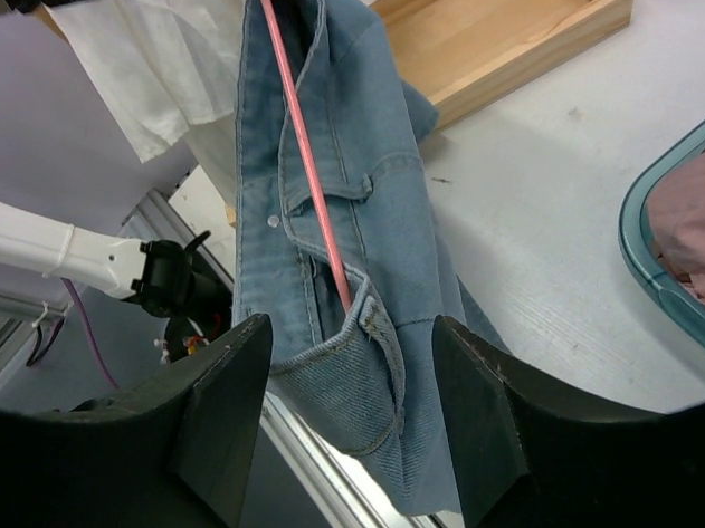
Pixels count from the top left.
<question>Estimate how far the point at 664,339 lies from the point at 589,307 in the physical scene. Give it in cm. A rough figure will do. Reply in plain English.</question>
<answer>As the crow flies, the point at 589,307 to the point at 664,339 is 7 centimeters.</answer>
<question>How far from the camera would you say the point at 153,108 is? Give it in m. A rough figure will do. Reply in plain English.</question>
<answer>Looking through the camera, the point at 153,108 is about 0.33 meters away.</answer>
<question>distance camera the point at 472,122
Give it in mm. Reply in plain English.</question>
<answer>The depth of the point at 472,122 is 572 millimeters.</answer>
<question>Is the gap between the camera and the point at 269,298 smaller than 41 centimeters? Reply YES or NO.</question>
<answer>YES</answer>
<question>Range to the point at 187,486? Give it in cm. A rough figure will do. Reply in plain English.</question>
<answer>The point at 187,486 is at a depth of 8 centimeters.</answer>
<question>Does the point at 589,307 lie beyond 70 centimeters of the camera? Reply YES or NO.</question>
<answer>NO</answer>
